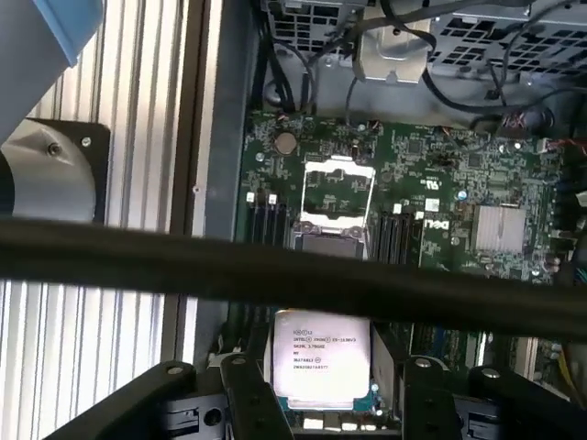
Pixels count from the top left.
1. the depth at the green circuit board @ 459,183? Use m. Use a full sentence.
The green circuit board @ 459,183 is at a depth of 0.350 m.
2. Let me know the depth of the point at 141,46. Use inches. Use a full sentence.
The range from the camera to the point at 141,46 is 14.7 in.
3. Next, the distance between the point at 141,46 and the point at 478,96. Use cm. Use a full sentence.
The point at 141,46 and the point at 478,96 sit about 34.8 cm from each other.
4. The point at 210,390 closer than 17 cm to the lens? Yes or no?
yes
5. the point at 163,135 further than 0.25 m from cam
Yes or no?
yes
